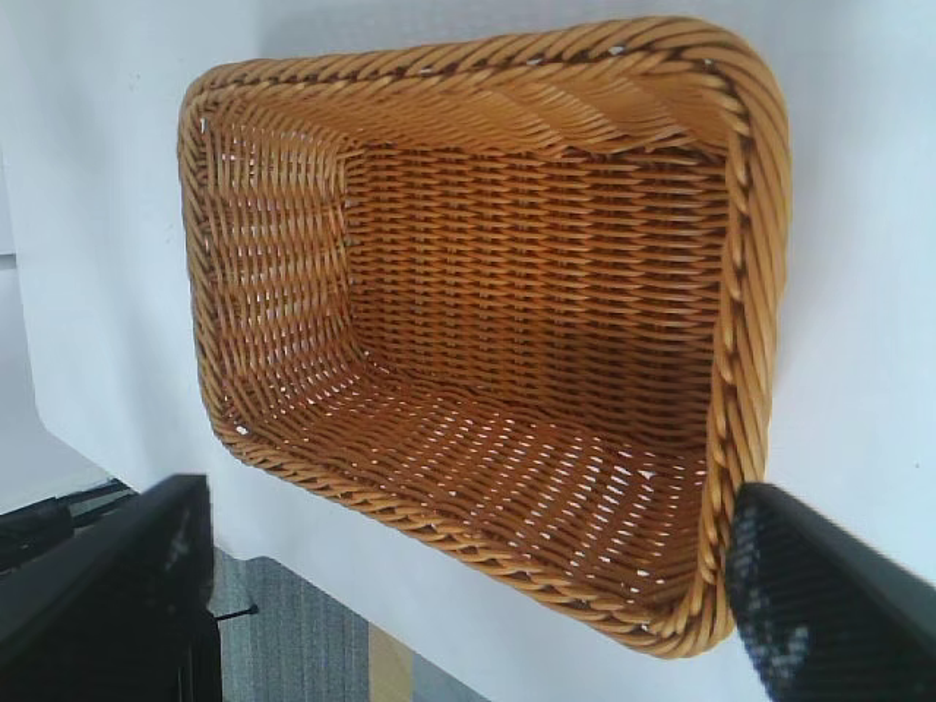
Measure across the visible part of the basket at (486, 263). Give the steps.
Physical size ≈ 18.7 cm
Opposite edges: (473, 41), (523, 592)
Apparent size = sqrt((523 - 473)^2 + (592 - 41)^2) = 553 px
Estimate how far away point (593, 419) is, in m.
0.325
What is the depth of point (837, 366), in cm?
26.5
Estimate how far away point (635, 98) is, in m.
0.228
